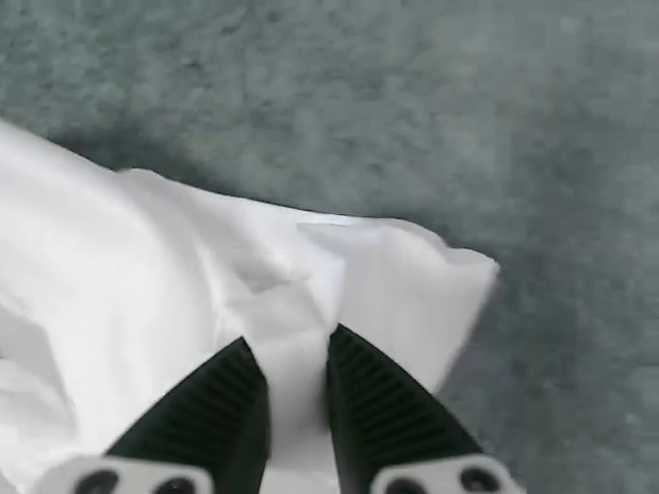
| Euclidean the spot at [464, 103]–the spot at [512, 310] (cm) | 8.9 |
| the spot at [464, 103] range from camera (cm) | 18.4 |
| sensor-to-spot at [342, 208] distance (cm) | 18.5 |
| true distance the spot at [342, 208] to the spot at [206, 388] (cm) | 10.2 |
| camera-to-spot at [206, 388] distance (cm) | 9.8 |
